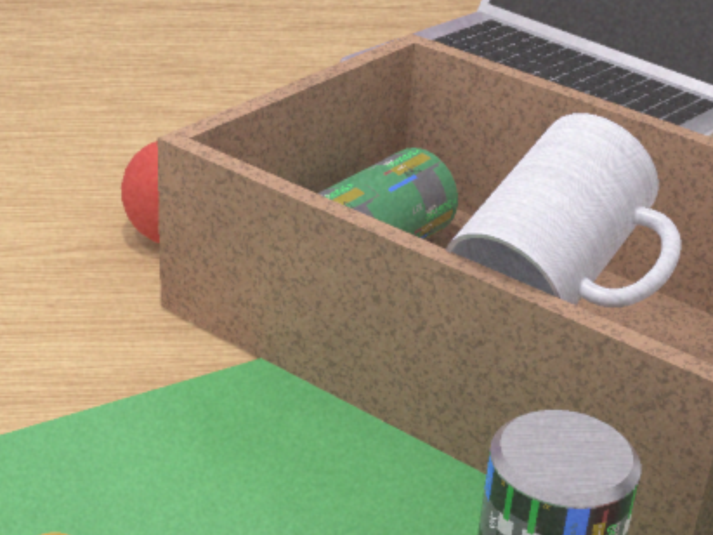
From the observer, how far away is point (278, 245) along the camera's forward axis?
793 mm

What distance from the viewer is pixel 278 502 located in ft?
2.375

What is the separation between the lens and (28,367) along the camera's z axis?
821 millimetres

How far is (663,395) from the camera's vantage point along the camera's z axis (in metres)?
0.657

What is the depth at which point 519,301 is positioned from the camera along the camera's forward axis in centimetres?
69.3

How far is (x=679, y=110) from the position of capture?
47.15 inches

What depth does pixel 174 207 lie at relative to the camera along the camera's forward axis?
0.839 metres
